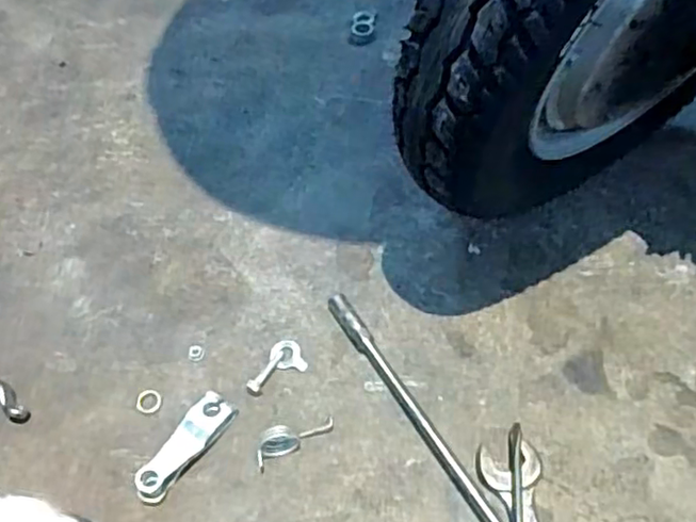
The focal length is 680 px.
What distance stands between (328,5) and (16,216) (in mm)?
429

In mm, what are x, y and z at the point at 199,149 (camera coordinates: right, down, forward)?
(-148, -111, 674)

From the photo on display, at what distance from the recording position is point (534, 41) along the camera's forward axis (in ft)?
1.082

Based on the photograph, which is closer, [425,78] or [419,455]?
[425,78]

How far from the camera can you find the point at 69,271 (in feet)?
1.937

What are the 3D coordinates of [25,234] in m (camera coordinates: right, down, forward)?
(-0.297, -0.024, 0.610)

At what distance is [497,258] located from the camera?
59.0 centimetres

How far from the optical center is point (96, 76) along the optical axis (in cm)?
73.5

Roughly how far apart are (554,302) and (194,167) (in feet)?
1.164

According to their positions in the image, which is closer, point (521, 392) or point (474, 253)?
point (521, 392)

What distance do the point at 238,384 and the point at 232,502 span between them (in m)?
0.090

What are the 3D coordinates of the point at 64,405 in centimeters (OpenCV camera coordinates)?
(-21.8, 11.1, 51.2)

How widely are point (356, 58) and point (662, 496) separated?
1.698 feet

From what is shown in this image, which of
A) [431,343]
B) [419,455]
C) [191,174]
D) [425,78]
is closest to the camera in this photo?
[425,78]

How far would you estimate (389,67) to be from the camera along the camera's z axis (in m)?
0.738

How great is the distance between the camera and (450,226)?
614 mm

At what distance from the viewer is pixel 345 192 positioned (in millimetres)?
635

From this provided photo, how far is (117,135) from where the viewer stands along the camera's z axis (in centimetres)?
68.3

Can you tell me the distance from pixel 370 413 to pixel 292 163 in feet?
0.884

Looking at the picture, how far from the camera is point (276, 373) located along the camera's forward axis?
522 mm

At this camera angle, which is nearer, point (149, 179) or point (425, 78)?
point (425, 78)

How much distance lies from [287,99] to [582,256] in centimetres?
33.6

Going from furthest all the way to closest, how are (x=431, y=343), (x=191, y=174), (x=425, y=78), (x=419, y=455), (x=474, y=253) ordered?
(x=191, y=174) > (x=474, y=253) > (x=431, y=343) > (x=419, y=455) > (x=425, y=78)
